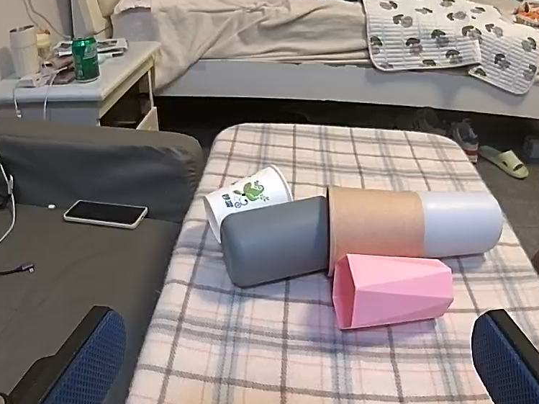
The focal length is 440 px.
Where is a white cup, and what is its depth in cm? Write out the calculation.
Position in the image: (460, 222)
Edges: (461, 191), (464, 256)
Apparent span = √((464 - 461)² + (256 - 191)²) = 65 px
Actual span ≈ 6.8 cm
Distance from the camera = focal length · actual span / apparent span = 440 · 6.8 / 65 = 46.0 cm
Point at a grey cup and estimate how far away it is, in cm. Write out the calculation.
Position in the image: (275, 241)
Edges: (223, 253), (329, 232)
Apparent span = √((329 - 223)² + (253 - 232)²) = 108 px
Actual span ≈ 9.8 cm
Distance from the camera = focal length · actual span / apparent span = 440 · 9.8 / 108 = 39.9 cm
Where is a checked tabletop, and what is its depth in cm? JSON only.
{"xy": [314, 400], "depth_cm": 31.3}
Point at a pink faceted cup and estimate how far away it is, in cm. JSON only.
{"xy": [391, 292], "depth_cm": 34.8}
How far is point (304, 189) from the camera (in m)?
0.57
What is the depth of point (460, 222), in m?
0.43
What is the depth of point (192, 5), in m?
1.41
